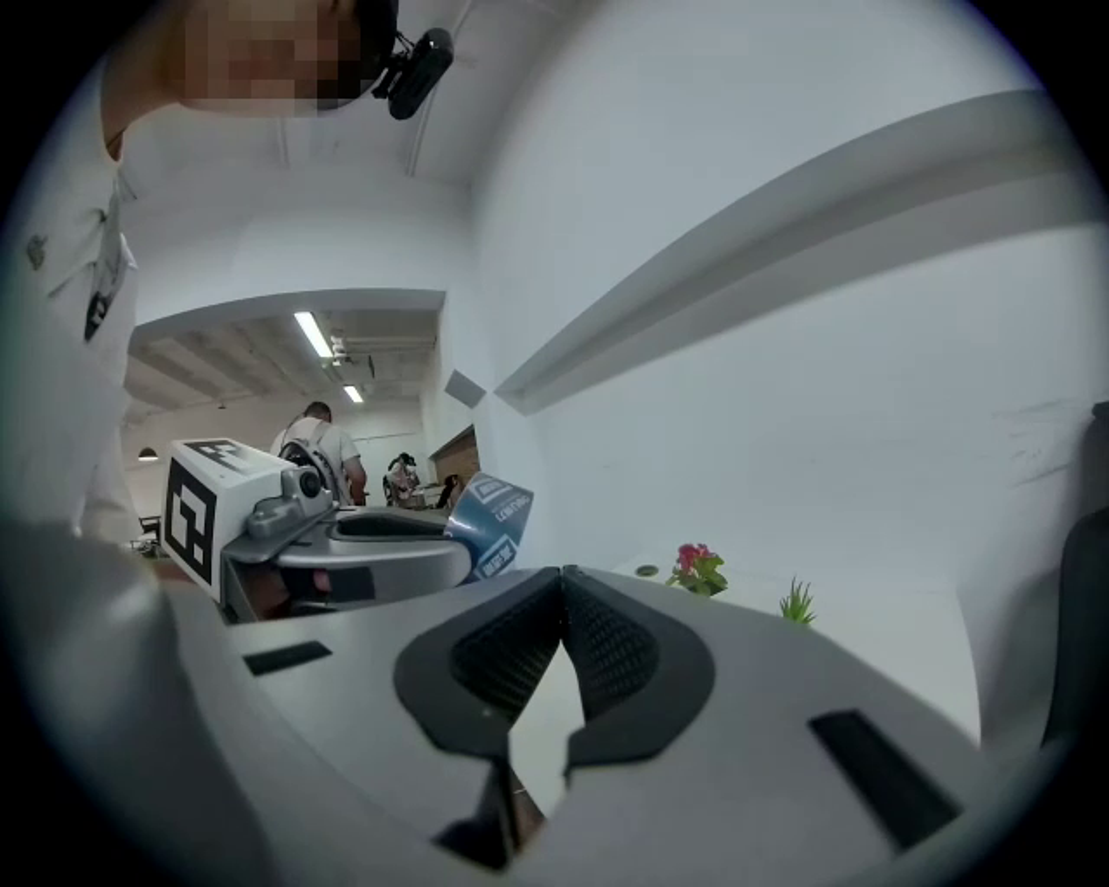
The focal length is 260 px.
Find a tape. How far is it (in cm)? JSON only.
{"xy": [489, 522], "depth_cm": 14.4}
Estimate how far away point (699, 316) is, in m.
0.517
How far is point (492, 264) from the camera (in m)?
1.123
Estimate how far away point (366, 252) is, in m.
1.045
